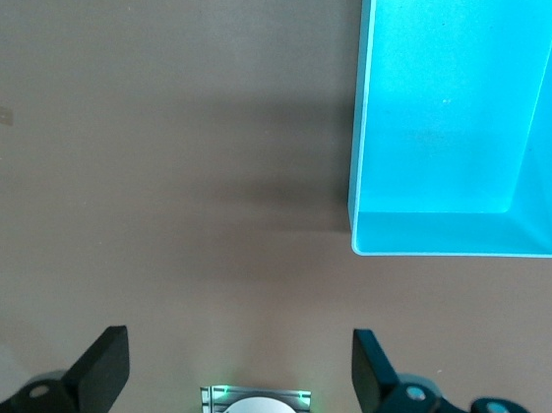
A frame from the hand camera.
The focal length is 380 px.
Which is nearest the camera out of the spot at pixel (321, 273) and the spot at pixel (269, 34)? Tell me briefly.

The spot at pixel (269, 34).

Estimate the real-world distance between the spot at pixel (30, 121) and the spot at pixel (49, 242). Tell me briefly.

Straight line: 7.1 inches.

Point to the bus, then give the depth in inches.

I don't see the bus anywhere in the frame.

